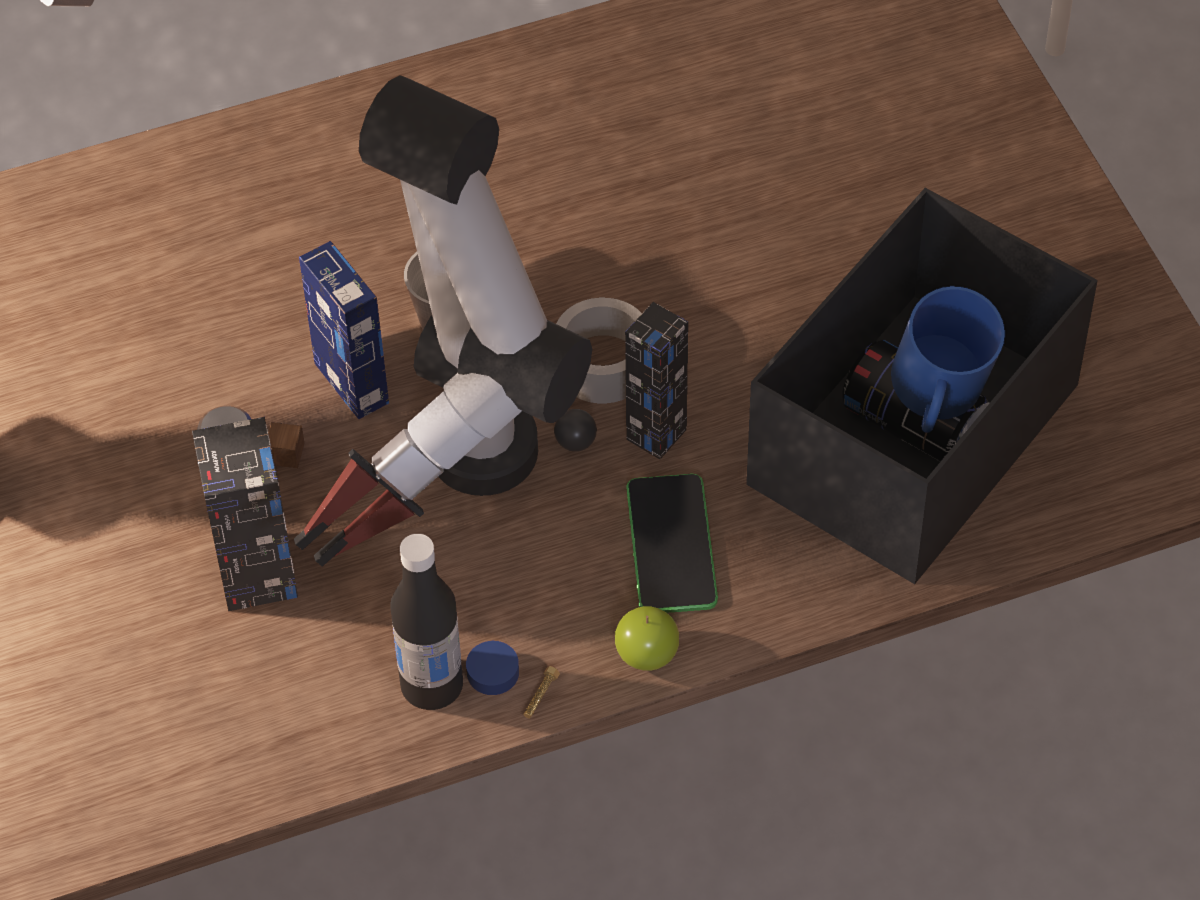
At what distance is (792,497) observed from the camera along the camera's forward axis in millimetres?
3021

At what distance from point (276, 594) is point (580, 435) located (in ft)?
1.12

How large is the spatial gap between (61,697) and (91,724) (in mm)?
43

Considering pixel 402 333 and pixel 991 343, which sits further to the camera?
pixel 402 333

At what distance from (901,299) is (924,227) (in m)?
0.10

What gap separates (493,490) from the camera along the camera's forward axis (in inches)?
119.94

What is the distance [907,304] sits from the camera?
10.453 ft

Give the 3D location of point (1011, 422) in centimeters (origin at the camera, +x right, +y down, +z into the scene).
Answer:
(39.9, -2.7, 298.6)

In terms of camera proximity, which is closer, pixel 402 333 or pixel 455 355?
pixel 455 355

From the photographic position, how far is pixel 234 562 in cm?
291.7

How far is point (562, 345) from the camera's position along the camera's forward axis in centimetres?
271.0

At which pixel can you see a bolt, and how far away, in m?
(539, 694), 2.910 m

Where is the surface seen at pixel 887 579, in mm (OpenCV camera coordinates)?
(279, 126, 2992)

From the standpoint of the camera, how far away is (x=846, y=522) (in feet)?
9.81

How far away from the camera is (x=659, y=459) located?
307.9 cm

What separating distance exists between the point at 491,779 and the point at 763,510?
0.80m

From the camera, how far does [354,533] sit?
2793 millimetres

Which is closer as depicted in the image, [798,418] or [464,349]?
[464,349]
